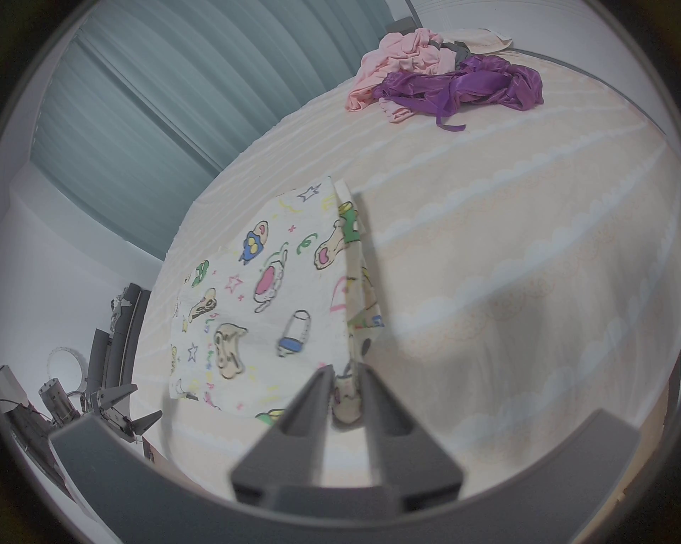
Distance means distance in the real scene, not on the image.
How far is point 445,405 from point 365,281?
93 mm

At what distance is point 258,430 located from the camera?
123 millimetres

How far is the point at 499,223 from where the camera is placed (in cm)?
10.8

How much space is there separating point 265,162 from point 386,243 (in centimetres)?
52.0

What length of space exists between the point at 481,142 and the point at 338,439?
0.30 metres

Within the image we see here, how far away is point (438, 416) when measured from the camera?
0.08 meters

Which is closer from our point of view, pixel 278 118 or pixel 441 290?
pixel 441 290

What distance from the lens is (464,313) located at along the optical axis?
9.9 centimetres

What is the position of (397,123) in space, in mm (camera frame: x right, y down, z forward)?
(91, -236, 235)

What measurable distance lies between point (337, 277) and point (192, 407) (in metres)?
0.28

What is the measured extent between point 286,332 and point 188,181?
1847 millimetres

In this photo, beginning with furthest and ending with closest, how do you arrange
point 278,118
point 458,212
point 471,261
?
point 278,118
point 458,212
point 471,261

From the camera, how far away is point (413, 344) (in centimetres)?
10.6

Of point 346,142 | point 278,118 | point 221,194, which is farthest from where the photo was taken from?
point 278,118

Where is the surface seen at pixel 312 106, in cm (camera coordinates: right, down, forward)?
(-12.4, -74.9, 64.5)

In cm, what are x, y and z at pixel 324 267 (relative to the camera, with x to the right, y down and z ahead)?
(-1.1, -0.4, 12.3)

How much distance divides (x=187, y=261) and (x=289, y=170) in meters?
0.41

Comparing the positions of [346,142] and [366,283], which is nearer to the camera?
[366,283]

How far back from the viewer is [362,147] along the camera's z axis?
0.24 m

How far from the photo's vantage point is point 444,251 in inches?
4.84

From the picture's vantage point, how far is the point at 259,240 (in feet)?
0.59

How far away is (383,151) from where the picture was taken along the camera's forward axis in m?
0.21

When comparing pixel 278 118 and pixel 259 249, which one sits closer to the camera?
pixel 259 249
